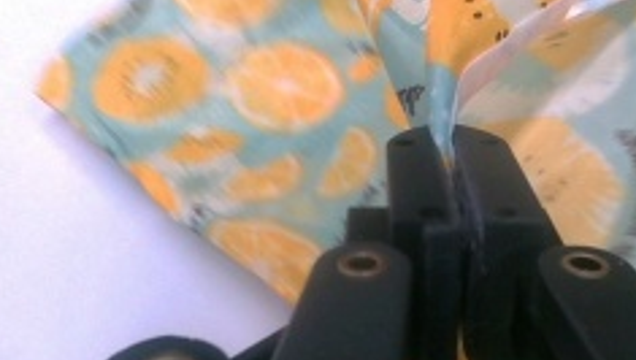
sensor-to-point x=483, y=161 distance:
0.11 m
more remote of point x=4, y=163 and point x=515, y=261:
point x=4, y=163
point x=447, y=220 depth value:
0.09 m
